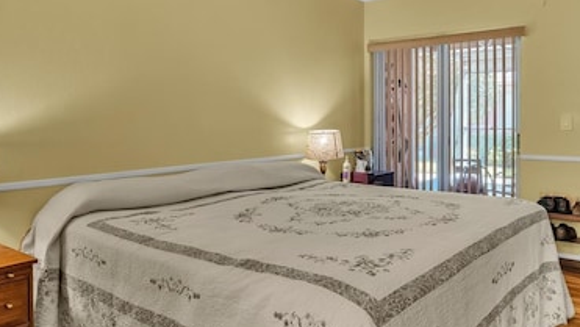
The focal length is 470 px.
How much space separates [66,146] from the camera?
2747 mm

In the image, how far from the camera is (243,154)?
3.68 m

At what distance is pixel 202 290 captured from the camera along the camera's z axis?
1657mm

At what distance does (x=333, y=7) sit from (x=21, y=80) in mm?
2831

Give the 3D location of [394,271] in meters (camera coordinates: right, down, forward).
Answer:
(0.34, 0.34, 1.49)

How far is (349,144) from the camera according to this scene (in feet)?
15.6

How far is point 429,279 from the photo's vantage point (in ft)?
4.90

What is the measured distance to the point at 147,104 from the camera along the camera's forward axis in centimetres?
310

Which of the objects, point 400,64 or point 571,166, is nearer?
point 571,166

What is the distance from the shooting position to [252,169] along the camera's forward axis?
3306 millimetres

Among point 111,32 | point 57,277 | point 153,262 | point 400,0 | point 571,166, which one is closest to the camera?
point 153,262

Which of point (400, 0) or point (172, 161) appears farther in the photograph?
point (400, 0)

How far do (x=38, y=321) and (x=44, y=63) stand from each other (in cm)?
131

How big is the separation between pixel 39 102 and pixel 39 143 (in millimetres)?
217

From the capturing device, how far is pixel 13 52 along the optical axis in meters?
2.53

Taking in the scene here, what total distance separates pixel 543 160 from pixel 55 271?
3.60 m

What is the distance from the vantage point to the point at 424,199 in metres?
2.71

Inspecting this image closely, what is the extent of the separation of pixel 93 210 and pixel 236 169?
1.00 meters

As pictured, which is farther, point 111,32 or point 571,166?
point 571,166

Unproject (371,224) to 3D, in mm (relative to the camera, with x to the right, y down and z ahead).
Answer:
(381, 277, 2144)

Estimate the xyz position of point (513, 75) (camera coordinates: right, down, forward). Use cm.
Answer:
(198, -77, 389)

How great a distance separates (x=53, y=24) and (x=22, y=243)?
117cm

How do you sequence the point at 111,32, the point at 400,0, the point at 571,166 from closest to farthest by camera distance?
the point at 111,32
the point at 571,166
the point at 400,0
